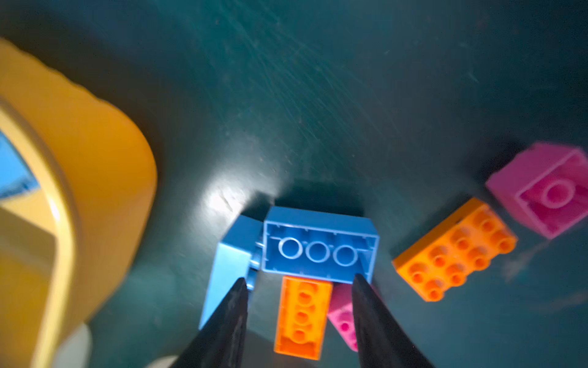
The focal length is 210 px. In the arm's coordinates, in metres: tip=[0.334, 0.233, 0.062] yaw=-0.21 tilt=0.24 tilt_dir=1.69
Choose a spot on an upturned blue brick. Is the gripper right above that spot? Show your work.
Upturned blue brick: pixel (319, 245)
Spot straight below the gripper: (296, 251)
Offset right in the picture: about 0.014 m
Offset up in the picture: about 0.000 m
Picture right, in the arm's axes = (cos(yaw), sin(yaw)) = (cos(-0.21), sin(-0.21)) = (0.978, -0.208)
Picture up, in the arm's axes = (-sin(yaw), cos(yaw)) = (0.208, 0.978)
Move = offset right * picture right + offset up * picture up = 0.014 * (0.978, -0.208) + 0.000 * (0.208, 0.978) = (0.014, -0.003) m
Target = tip + move = (0.334, 0.233) + (0.014, -0.003) = (0.348, 0.230) m
Length of the move = sqrt(0.014^2 + (-0.003)^2) = 0.014 m
Lined up (within 0.02 m)? 0.014 < 0.02, so yes
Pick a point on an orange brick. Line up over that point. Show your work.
Orange brick: pixel (302, 315)
Spot straight below the gripper: (296, 251)
Offset right in the picture: about 0.003 m
Offset up in the picture: about -0.060 m
Picture right, in the arm's axes = (cos(yaw), sin(yaw)) = (cos(-0.21), sin(-0.21)) = (0.978, -0.208)
Picture up, in the arm's axes = (-sin(yaw), cos(yaw)) = (0.208, 0.978)
Move = offset right * picture right + offset up * picture up = 0.003 * (0.978, -0.208) + (-0.060) * (0.208, 0.978) = (-0.010, -0.059) m
Target = tip + move = (0.334, 0.233) + (-0.010, -0.059) = (0.324, 0.174) m
Length of the move = sqrt((-0.010)^2 + (-0.059)^2) = 0.060 m
Already lined up (within 0.02 m)? 0.060 >= 0.02, so no
